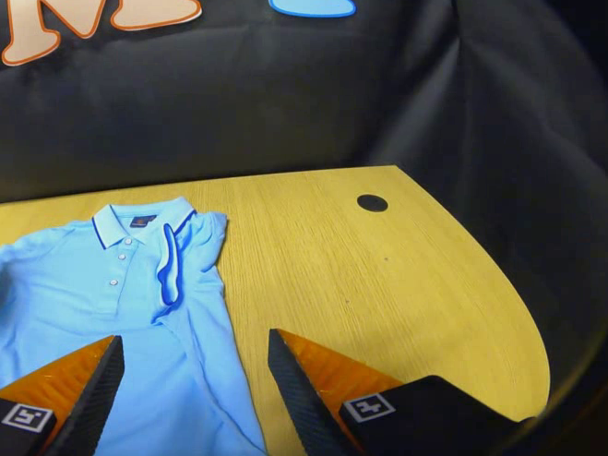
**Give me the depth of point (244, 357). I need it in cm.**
26.4 cm

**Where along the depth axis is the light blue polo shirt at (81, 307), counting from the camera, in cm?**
26.3 cm

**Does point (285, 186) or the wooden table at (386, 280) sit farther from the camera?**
point (285, 186)

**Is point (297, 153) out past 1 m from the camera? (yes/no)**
no

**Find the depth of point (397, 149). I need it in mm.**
671 mm

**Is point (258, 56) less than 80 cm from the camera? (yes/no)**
yes

